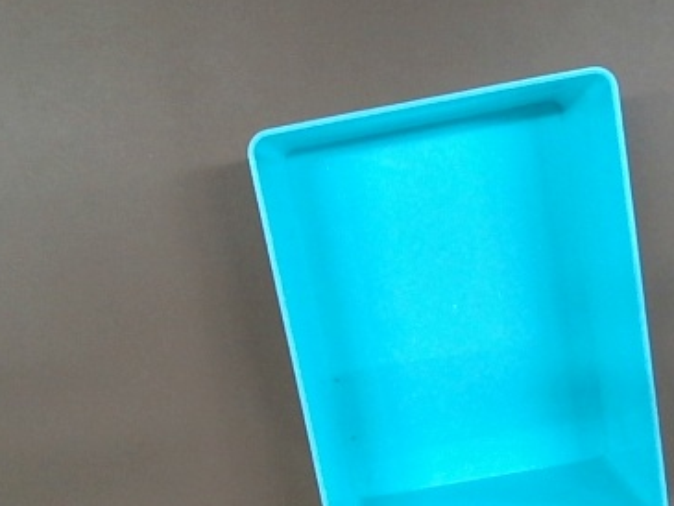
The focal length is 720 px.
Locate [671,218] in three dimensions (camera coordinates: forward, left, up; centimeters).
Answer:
(55.6, -26.5, 2.7)

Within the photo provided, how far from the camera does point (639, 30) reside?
1.782 feet

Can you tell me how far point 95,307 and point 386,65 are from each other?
0.304 metres

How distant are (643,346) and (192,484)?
1.245ft

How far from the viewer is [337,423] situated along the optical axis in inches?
22.97

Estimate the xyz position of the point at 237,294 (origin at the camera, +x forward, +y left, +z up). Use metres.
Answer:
(0.582, 0.080, -0.034)

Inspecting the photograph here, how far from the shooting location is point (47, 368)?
59.8 centimetres

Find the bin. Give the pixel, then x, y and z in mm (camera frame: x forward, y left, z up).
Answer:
(438, 102), at (461, -65, 96)

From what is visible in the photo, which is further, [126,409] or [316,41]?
[126,409]

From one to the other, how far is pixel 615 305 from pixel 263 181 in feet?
0.853

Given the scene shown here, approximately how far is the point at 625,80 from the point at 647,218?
0.109m

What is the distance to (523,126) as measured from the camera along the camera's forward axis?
0.555 m

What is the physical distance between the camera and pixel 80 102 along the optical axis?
573 millimetres

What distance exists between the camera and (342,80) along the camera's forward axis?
56.0 cm

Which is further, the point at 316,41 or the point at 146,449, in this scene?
the point at 146,449

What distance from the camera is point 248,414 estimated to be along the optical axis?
23.33 inches

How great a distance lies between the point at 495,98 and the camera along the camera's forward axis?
486 mm
